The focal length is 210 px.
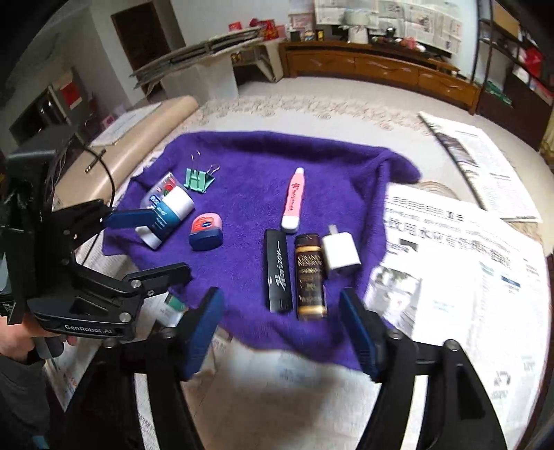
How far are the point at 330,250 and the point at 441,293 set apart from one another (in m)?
0.120

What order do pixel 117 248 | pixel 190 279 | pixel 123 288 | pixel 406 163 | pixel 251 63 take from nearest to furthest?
pixel 123 288
pixel 190 279
pixel 406 163
pixel 117 248
pixel 251 63

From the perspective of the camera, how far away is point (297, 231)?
20.8 cm

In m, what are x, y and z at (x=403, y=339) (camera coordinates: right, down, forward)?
(0.050, 0.041, 0.068)

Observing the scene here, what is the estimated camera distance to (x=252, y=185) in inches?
9.94

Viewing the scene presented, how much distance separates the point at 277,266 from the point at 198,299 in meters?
0.072

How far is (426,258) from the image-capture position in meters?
0.174

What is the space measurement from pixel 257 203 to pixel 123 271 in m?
0.201

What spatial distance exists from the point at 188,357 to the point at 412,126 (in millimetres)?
432

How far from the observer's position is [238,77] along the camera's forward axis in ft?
5.813

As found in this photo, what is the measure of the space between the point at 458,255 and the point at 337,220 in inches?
5.53

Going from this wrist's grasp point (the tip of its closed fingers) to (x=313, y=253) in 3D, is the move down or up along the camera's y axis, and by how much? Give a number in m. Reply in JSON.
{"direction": "up", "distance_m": 0.022}

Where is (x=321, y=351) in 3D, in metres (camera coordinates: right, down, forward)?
(0.028, 0.081, 0.132)

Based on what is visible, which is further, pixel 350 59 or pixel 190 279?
pixel 350 59

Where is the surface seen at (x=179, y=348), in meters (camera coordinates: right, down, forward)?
(-0.040, 0.044, 0.069)

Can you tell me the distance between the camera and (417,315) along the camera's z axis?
0.150 m

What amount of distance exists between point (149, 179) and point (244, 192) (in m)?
0.161

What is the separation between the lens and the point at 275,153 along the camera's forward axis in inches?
10.69

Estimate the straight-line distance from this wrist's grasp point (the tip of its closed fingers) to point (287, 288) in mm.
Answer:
39

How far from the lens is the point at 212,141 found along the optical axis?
29.5cm

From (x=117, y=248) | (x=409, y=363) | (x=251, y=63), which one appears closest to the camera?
(x=409, y=363)

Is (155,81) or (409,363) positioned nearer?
(409,363)

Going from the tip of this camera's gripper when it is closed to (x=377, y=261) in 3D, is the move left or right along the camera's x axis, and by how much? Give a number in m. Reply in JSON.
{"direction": "right", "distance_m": 0.072}

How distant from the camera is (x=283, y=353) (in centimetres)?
15.5

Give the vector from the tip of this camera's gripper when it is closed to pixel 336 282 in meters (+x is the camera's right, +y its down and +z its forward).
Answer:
(0.046, 0.002, 0.044)

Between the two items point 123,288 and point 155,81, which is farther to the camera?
point 155,81

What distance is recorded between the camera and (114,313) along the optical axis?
3.56 inches
